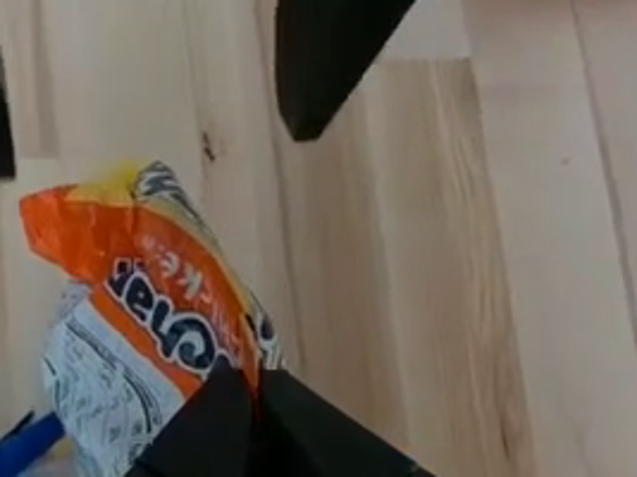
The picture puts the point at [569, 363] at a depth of 29 centimetres.
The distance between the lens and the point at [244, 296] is 12 centimetres.
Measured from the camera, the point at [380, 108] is 29 centimetres away.
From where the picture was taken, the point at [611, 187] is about 31 centimetres away.
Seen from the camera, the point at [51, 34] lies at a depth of 27 centimetres.
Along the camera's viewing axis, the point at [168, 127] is 27 centimetres out.
